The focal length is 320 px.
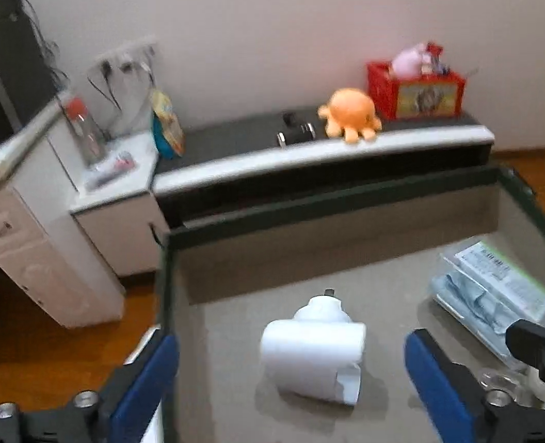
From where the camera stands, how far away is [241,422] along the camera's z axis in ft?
0.541

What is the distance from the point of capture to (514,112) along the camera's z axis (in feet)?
4.145

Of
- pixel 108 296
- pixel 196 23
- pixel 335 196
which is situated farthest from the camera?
pixel 108 296

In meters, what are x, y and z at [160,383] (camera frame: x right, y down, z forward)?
(-0.037, 0.051, 0.088)

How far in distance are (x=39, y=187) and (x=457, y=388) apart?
1.000 meters

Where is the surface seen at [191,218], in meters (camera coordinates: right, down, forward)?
(-0.259, -0.011, 1.000)

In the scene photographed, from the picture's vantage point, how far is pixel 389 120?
1.029 m

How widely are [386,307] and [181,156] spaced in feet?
3.108

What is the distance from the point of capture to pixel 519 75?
43.93 inches

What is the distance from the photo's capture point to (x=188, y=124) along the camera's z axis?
1171 mm

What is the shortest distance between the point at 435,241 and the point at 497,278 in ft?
0.239

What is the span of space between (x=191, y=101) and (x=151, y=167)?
32.6cm

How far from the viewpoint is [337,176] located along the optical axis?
964mm

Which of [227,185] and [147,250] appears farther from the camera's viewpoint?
[147,250]

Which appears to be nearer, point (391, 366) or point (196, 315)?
point (391, 366)

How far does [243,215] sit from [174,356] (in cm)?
12.8

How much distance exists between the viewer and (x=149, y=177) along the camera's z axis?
91.3 cm

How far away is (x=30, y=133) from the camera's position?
70.5cm

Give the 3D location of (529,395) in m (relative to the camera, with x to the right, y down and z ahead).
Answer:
(0.161, 0.106, 0.127)

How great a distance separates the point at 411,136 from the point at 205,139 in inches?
27.61

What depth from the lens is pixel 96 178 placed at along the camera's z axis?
37.21 inches

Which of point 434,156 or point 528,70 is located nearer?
point 434,156

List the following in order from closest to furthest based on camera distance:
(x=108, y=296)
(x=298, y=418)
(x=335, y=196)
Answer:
(x=298, y=418)
(x=335, y=196)
(x=108, y=296)
